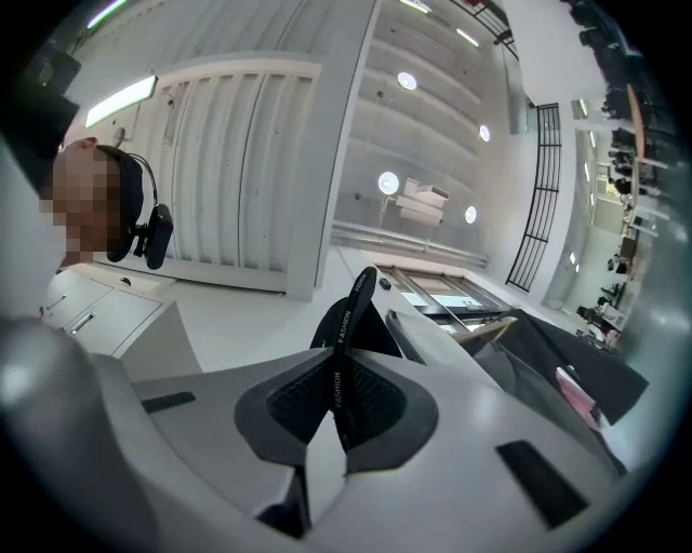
Work out how far pixel (374, 156) is from the camera's viewpoint. Tell me briefly. Answer: Close to 4.03 m.
Work out how far pixel (366, 238) is from the camera's viewpoint. Tell me briefly. Answer: Close to 3.74 m.
Work out how far pixel (479, 228) is from the camera's viewpoint. Tell me briefly. Answer: Close to 4.95 m.
